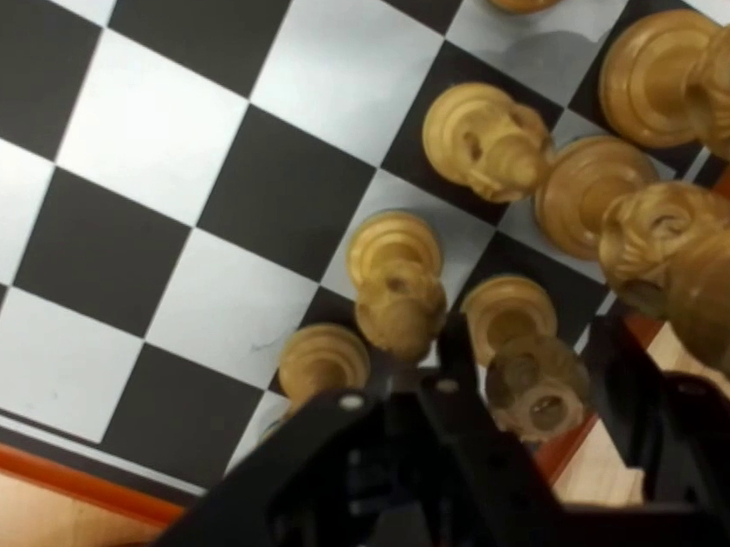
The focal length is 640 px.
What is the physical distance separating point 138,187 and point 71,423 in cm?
8.2

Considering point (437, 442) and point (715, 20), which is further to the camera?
point (715, 20)

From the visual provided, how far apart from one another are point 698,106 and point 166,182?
0.463 ft

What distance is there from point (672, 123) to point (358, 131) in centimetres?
8.8

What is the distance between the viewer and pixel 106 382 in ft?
0.682

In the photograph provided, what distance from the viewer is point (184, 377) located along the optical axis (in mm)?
208

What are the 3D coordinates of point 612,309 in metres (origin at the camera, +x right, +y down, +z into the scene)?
(0.081, 0.012, 0.201)

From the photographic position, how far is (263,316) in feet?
0.663

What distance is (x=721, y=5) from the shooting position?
172 mm

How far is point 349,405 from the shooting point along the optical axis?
4.55 inches

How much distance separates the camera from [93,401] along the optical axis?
210 millimetres

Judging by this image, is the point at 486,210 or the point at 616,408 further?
the point at 486,210

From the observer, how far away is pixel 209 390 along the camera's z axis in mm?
209

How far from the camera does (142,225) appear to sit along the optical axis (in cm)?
19.3

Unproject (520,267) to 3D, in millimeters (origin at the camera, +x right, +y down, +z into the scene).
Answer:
(49, -2, 198)

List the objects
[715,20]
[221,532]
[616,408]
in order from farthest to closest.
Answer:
[715,20] → [616,408] → [221,532]

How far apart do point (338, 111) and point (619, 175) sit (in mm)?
82

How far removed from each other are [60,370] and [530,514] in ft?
0.559

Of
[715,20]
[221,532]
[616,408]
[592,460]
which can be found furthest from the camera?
[592,460]

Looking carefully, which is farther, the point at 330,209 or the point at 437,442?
the point at 330,209

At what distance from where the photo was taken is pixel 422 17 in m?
0.176

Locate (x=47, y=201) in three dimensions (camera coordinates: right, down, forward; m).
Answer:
(-0.090, -0.021, 0.191)

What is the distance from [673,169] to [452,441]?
0.434 feet
